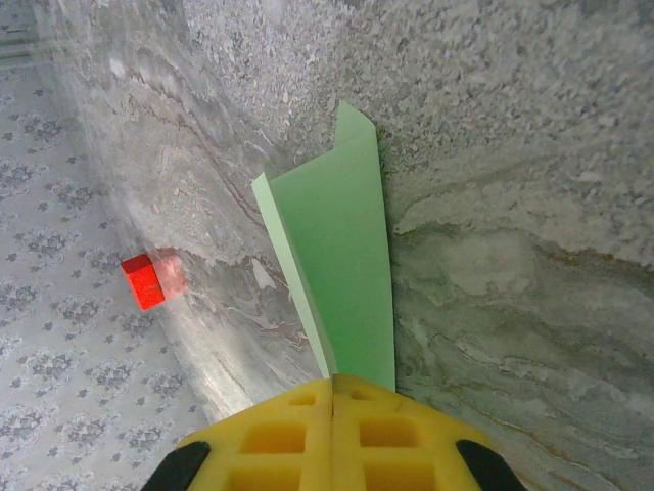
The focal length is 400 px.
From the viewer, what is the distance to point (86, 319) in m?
0.624

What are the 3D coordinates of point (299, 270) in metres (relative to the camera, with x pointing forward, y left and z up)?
(0.118, 0.008, -0.007)

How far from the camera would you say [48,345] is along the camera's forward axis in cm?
59.6

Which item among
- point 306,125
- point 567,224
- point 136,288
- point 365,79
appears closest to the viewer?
point 567,224

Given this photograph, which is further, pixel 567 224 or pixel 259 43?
pixel 259 43

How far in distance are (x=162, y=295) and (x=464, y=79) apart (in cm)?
49.1

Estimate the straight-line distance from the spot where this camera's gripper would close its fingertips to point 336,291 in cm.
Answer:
3.5

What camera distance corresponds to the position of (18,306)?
58.2 centimetres

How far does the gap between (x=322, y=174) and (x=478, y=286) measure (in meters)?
0.049

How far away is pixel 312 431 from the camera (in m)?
0.067

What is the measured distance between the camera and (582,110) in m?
0.064

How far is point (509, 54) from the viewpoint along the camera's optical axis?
0.069 metres

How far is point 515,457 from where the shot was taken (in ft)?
0.359

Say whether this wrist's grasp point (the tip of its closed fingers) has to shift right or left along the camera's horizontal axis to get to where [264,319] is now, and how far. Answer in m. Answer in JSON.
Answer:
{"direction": "left", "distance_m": 0.038}

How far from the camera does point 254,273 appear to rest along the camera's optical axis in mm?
212

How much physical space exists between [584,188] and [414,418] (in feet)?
0.163

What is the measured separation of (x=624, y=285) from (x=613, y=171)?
0.068 ft

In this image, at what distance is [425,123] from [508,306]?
0.046 meters

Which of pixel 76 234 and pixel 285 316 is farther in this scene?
pixel 76 234

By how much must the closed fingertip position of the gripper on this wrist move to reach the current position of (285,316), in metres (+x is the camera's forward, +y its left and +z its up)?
(0.110, 0.023, 0.000)

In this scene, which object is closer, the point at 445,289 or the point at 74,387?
the point at 445,289

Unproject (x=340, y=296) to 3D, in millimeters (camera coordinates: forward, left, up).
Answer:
(121, -4, -15)

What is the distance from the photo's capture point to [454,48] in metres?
0.076

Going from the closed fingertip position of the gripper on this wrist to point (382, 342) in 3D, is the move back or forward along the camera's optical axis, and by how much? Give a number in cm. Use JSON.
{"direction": "forward", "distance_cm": 3.7}

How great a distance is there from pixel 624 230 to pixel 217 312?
292 mm

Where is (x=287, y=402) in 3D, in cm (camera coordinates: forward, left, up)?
(7.8, 0.8, -3.1)

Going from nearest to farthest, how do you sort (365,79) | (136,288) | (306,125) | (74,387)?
(365,79), (306,125), (136,288), (74,387)
